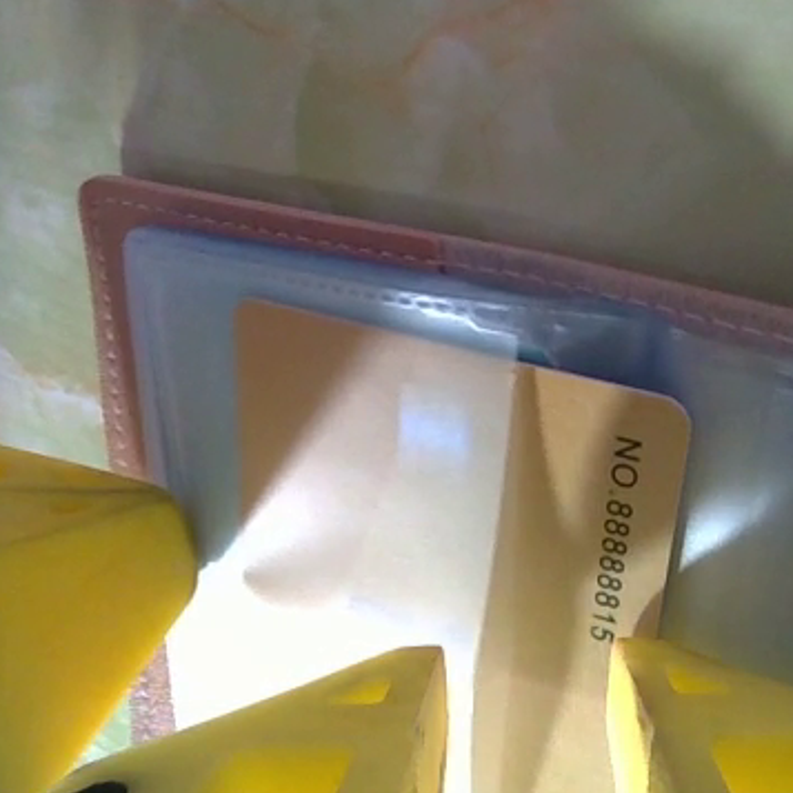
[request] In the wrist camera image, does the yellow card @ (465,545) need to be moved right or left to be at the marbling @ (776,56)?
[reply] right
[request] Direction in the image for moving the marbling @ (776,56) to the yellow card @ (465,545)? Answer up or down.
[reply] down
